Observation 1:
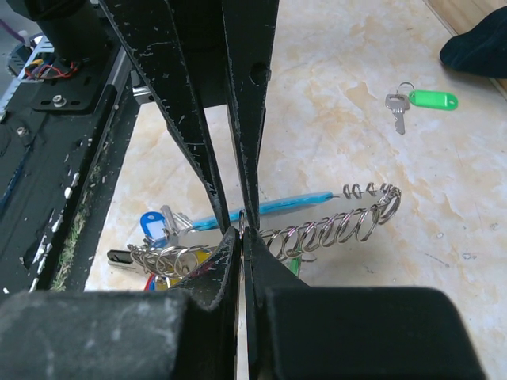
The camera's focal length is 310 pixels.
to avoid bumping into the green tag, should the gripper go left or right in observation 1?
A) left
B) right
A
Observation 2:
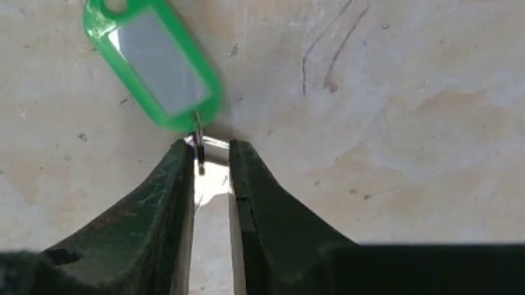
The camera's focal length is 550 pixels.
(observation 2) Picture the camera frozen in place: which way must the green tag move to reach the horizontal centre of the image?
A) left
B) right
B
